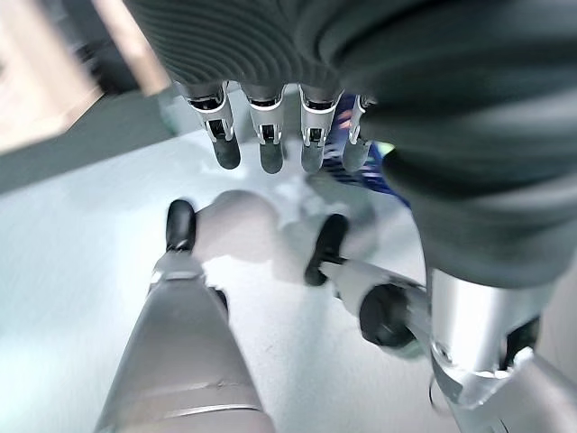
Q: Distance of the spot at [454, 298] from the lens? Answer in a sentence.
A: The spot at [454, 298] lies at roughly 8.6 centimetres from the camera.
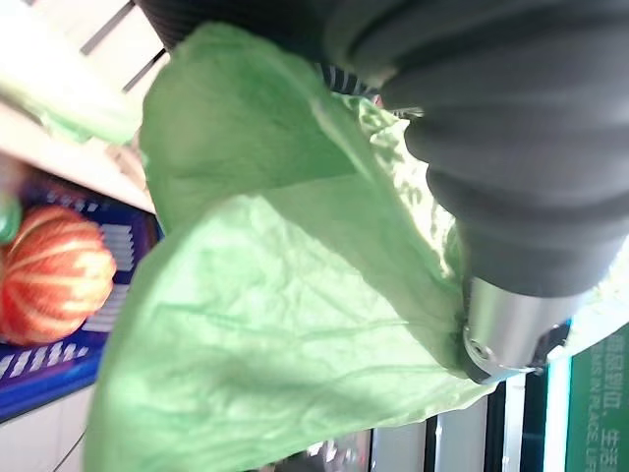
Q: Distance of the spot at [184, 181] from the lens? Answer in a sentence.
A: The spot at [184, 181] lies at roughly 8.8 centimetres from the camera.
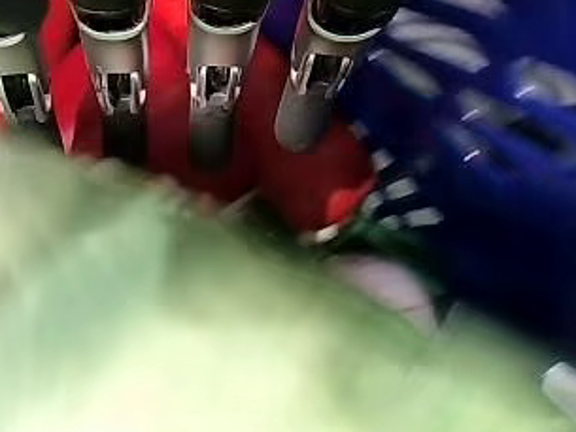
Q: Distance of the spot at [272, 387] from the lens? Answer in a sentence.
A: The spot at [272, 387] lies at roughly 10.6 centimetres from the camera.
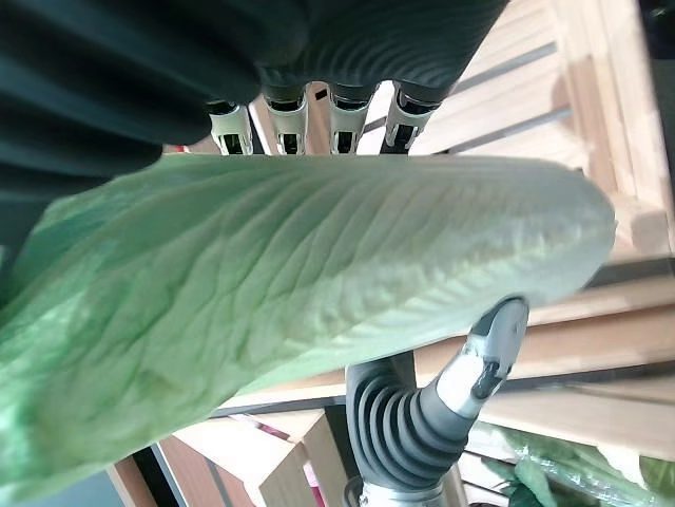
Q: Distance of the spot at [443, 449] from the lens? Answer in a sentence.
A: The spot at [443, 449] lies at roughly 16.3 centimetres from the camera.
